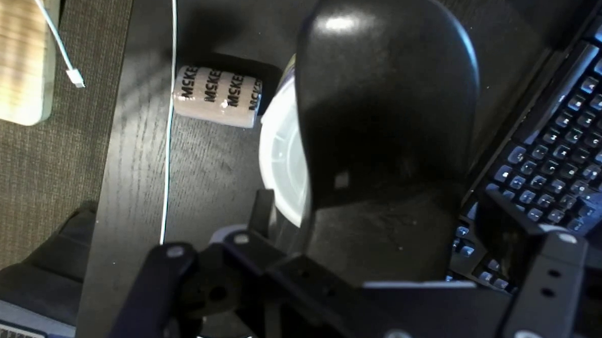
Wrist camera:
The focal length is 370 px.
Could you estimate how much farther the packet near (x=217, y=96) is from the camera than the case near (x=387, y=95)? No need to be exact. Roughly 209 mm.
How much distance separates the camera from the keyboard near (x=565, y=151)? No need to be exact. Roughly 378 mm.
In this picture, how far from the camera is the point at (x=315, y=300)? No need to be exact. Roughly 82 mm.
